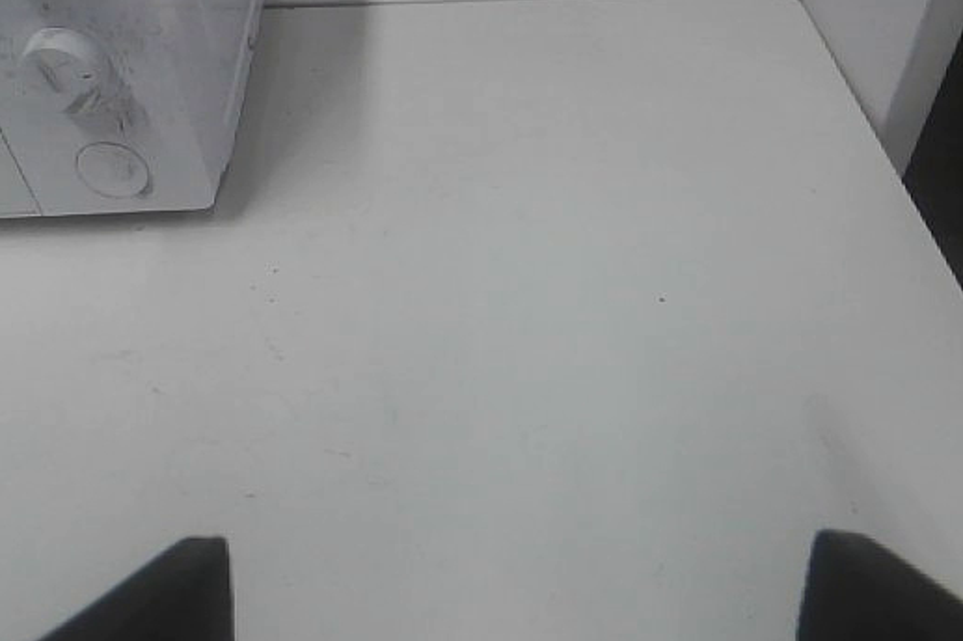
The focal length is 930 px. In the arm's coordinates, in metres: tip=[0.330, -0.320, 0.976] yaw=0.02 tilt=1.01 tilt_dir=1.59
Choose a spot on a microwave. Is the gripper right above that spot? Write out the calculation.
Microwave: pixel (92, 79)
Going straight down, the gripper lands: below the image
Gap right in the image ~ -0.190 m
Gap up in the image ~ 0.318 m
Image right, in the arm's axes = (cos(yaw), sin(yaw)) = (cos(0.02), sin(0.02)) = (1.000, 0.020)
Image up, in the arm's axes = (-sin(yaw), cos(yaw)) = (-0.020, 1.000)
Move = gap right * image right + gap up * image up = -0.190 * (1.000, 0.020) + 0.318 * (-0.020, 1.000) = (-0.196, 0.314) m
Goal = tip + move = (0.330, -0.320) + (-0.196, 0.314) = (0.134, -0.006) m
Length of the move = sqrt((-0.196)**2 + 0.314**2) = 0.370 m
Lined up (within 0.02 m)? 0.370 >= 0.02, so no
